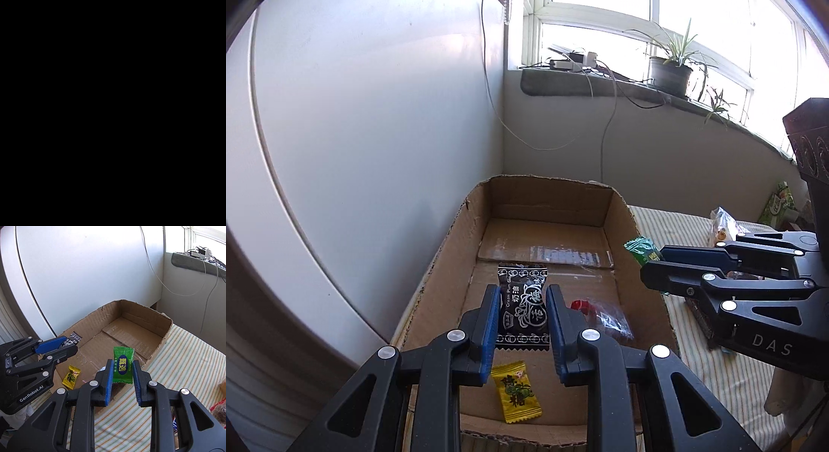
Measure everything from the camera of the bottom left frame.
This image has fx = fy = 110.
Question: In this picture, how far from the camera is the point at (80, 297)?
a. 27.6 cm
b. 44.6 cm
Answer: a. 27.6 cm

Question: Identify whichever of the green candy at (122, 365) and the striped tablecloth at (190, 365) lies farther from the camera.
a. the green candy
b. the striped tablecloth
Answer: b. the striped tablecloth

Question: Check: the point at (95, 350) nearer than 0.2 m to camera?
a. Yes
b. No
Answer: b. No

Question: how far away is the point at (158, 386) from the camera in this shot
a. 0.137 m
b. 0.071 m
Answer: b. 0.071 m

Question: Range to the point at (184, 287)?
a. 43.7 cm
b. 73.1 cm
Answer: a. 43.7 cm

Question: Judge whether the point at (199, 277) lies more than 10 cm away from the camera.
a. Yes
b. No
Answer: a. Yes

